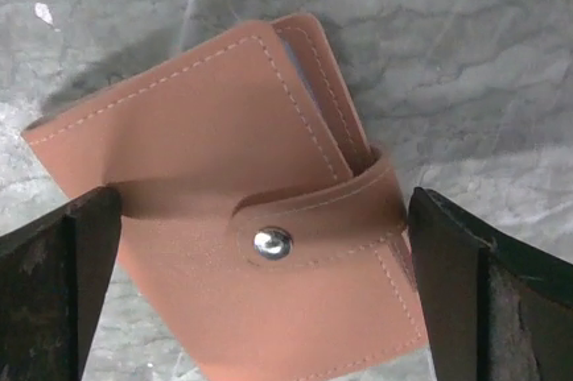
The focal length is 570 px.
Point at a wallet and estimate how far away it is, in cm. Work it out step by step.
Position in the image: (264, 249)
Edges: (134, 283), (385, 155)
Span in pixels = sqrt((385 - 134)^2 + (283 - 155)^2) = 282 px
Real span: about 7.7 cm
Distance from the camera = focal length * real span / span in pixels = 570 * 7.7 / 282 = 15.6 cm
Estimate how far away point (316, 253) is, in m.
0.145
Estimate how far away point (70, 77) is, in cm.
15.0
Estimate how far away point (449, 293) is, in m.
0.111
